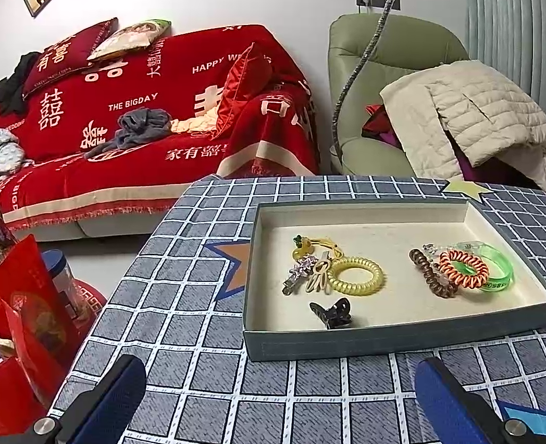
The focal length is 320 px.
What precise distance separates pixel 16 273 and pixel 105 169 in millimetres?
866

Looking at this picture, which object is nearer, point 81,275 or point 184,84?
point 81,275

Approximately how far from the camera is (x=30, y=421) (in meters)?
0.236

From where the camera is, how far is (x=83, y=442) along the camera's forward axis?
5.5 centimetres

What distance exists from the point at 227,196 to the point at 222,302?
0.244 meters

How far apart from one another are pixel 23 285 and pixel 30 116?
190.3cm

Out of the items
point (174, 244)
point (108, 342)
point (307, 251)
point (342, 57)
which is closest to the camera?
point (108, 342)

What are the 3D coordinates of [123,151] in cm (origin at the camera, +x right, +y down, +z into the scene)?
(-62.1, -30.8, 122.4)

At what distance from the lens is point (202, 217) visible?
0.451 meters

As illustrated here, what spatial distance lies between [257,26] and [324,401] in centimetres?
175.0

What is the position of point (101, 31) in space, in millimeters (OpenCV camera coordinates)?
(-1033, -1207, 1517)

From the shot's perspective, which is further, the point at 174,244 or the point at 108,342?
the point at 174,244

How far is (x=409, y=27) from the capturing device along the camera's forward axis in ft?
3.897

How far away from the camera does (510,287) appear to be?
0.272 m

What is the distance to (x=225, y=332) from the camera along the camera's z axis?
0.850 feet

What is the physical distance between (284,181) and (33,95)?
2080 millimetres

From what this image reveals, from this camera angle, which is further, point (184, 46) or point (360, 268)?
point (184, 46)

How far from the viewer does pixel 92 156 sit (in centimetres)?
127.2

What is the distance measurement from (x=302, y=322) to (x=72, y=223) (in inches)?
54.13

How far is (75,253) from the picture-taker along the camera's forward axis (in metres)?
1.403

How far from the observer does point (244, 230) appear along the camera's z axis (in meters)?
0.410

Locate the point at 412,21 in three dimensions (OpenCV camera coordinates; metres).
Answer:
(0.632, -0.961, 1.188)

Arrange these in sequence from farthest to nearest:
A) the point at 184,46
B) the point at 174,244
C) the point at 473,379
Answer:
the point at 184,46 > the point at 174,244 > the point at 473,379
